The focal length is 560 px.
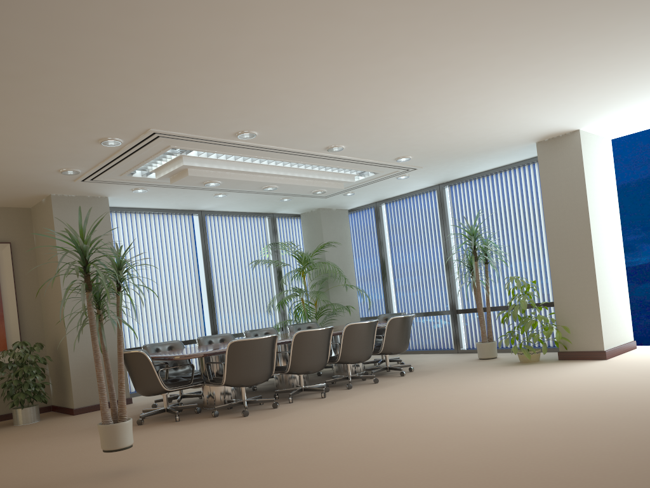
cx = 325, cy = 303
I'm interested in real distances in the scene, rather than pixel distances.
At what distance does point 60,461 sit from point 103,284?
1921 millimetres

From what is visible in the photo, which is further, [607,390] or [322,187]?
[322,187]

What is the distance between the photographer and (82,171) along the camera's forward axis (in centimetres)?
674

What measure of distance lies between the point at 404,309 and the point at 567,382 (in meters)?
5.15

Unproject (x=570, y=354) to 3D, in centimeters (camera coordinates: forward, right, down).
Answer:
(765, 336, 69)

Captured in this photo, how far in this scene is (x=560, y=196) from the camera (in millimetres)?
7600

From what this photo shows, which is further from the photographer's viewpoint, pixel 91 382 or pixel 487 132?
pixel 91 382

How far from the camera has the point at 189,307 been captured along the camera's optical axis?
9.86 meters

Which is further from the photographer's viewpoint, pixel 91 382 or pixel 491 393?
pixel 91 382

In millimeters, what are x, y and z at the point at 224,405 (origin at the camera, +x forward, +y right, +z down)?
(6365, -1144, 1160)

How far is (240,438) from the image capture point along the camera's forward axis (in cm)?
507

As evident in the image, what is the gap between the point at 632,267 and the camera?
30244mm

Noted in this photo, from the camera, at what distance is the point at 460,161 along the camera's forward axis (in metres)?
8.44

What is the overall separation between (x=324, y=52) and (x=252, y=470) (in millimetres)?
3171

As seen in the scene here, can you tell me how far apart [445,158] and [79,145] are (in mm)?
4922

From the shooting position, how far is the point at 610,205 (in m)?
7.88

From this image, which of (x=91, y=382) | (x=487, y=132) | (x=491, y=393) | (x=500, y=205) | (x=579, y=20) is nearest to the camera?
(x=579, y=20)

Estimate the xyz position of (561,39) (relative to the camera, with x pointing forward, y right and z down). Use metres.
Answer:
(4.54, 1.92, -2.14)

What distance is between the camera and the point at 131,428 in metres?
4.31

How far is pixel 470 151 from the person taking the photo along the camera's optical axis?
7878 millimetres

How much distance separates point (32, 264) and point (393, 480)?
7010 mm

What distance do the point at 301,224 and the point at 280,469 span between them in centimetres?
825

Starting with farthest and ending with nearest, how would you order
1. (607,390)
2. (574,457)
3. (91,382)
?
(91,382)
(607,390)
(574,457)
